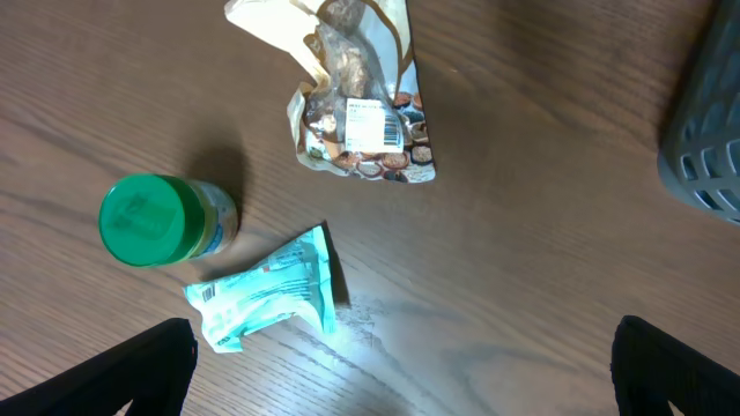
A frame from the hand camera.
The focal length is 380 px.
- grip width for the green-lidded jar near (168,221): 6.1cm
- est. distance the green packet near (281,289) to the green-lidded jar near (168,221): 9.3cm
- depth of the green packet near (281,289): 28.6cm
